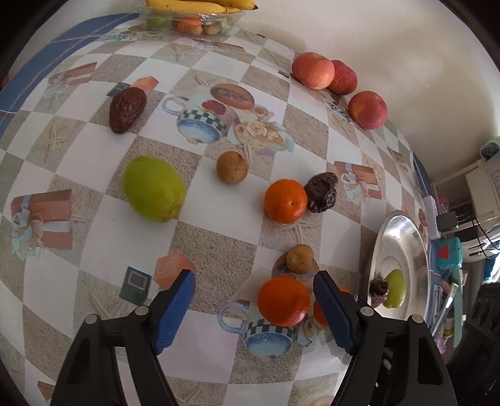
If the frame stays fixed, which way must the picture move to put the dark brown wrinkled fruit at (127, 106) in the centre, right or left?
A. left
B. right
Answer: B
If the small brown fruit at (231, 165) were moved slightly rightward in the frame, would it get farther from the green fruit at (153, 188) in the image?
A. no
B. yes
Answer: B
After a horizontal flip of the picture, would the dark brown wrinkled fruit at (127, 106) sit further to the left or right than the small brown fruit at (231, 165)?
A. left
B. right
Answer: B
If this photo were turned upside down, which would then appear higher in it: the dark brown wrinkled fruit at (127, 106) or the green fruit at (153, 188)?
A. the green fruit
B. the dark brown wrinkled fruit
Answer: A
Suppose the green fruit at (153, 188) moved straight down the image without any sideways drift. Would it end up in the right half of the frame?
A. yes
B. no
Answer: B
